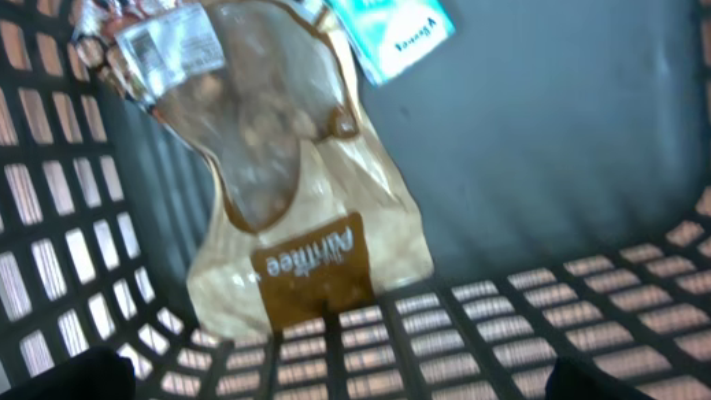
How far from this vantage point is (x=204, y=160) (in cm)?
28.0

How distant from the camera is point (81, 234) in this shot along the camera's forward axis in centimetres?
21.8

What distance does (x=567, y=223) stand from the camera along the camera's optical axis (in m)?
0.301

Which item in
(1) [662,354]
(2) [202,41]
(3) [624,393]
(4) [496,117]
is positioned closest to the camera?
(3) [624,393]

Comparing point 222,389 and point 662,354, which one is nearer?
point 662,354

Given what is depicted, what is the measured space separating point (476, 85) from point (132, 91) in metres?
0.203

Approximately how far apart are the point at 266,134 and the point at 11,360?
0.157 metres

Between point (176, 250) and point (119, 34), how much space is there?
131 mm

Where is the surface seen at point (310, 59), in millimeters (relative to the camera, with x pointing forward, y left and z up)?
(269, 27, 84)

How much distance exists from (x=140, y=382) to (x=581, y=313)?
0.757 feet

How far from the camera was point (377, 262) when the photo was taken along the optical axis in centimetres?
27.8

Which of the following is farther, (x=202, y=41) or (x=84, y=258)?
(x=202, y=41)

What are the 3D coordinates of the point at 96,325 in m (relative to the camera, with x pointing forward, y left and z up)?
(0.214, 0.130, -0.063)

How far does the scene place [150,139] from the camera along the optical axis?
0.903 ft

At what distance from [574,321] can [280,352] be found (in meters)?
0.158

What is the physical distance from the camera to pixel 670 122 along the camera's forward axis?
293mm

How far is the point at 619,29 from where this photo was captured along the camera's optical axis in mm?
287

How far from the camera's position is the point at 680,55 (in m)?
0.284

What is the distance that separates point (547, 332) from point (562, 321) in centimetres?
1.3

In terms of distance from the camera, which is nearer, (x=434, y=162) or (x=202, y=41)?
(x=202, y=41)

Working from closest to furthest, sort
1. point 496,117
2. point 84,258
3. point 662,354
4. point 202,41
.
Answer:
point 662,354 → point 84,258 → point 202,41 → point 496,117

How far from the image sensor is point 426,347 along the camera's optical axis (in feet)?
0.755

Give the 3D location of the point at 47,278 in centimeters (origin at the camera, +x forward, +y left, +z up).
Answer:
(18.9, 13.7, -3.5)
